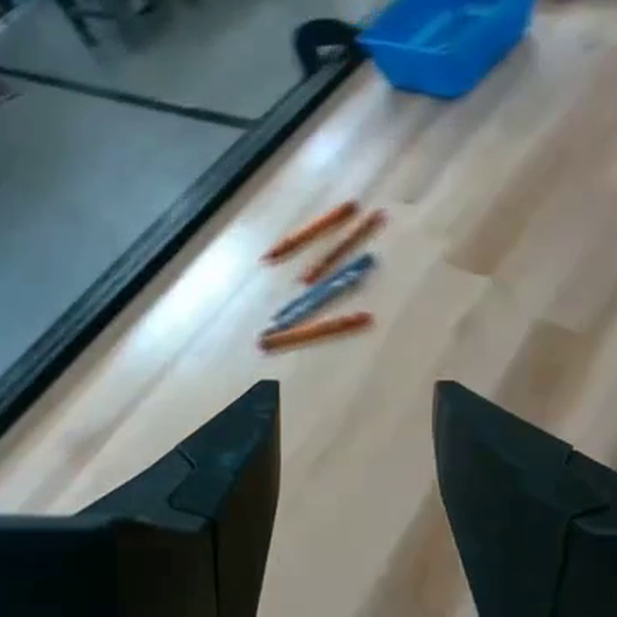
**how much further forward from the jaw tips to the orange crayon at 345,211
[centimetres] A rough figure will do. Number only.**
39

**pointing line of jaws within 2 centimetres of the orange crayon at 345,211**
no

